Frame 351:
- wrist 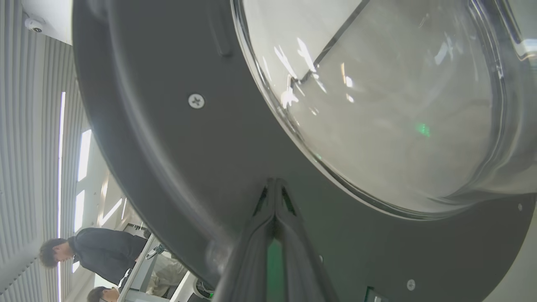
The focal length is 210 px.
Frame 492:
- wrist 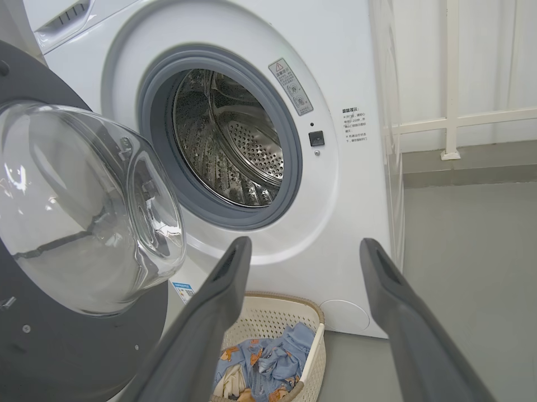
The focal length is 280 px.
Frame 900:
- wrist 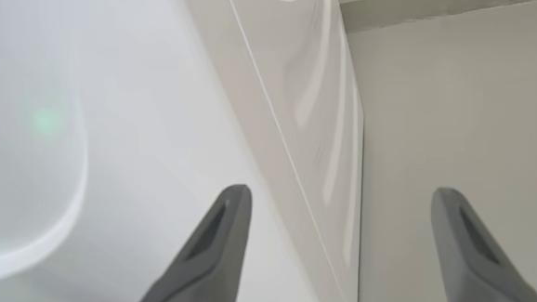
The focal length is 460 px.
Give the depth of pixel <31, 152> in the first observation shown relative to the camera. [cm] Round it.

176 cm.

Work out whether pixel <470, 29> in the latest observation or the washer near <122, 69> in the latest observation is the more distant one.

Pixel <470, 29> in the latest observation.

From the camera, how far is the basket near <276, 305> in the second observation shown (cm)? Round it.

60 cm.

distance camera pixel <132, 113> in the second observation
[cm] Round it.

52 cm.

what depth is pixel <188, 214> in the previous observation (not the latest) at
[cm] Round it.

60 cm.

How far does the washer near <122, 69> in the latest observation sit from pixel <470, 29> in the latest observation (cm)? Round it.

80 cm.

